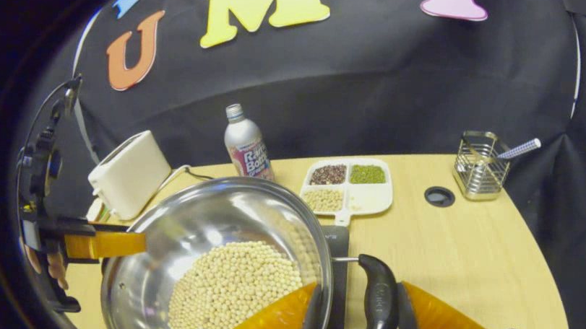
Q: I'd like to know which is nearer the camera: the spot at pixel x=437, y=252 or the spot at pixel x=394, y=241. Reply in plain English.
A: It's the spot at pixel x=437, y=252.
Q: The spot at pixel x=174, y=189 is how far from the camera? Reply in plain English.
A: It's about 58.2 cm away.
Q: does the spot at pixel x=177, y=236 sit further than 50 cm away from the lens
A: no
Q: Which one is less deep in the scene, the spot at pixel x=183, y=211 or the spot at pixel x=544, y=208? Reply in plain English.
A: The spot at pixel x=183, y=211, I think.
